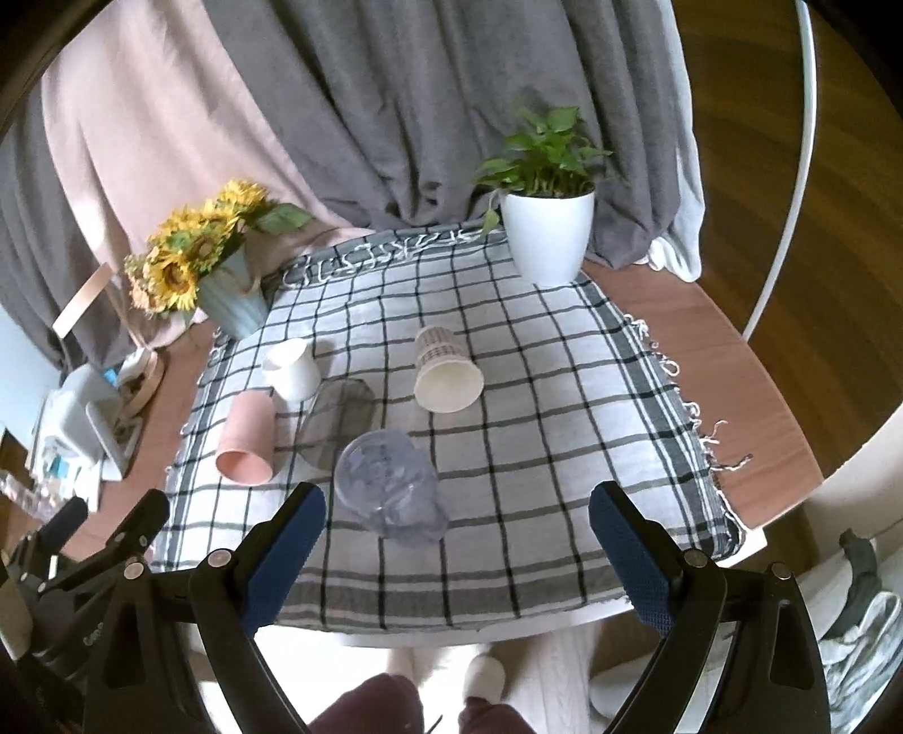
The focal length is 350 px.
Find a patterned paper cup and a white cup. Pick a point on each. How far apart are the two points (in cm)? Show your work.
Patterned paper cup: pixel (446, 373), depth ≈ 36.3 cm
White cup: pixel (291, 370), depth ≈ 39.4 cm
Offset in the image plane ≈ 19.3 cm
Depth offset = 39.4 − 36.3 = 3.1 cm
Straight-line distance = √(offset in the image plane² + depth offset²) = √(19.3² + 3.1²) = 19.5 cm
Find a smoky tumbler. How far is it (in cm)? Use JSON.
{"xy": [337, 421], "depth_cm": 40.8}
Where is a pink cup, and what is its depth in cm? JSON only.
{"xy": [247, 438], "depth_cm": 33.5}
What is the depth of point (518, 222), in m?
0.44
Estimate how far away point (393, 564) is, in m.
0.29
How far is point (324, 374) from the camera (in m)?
0.47
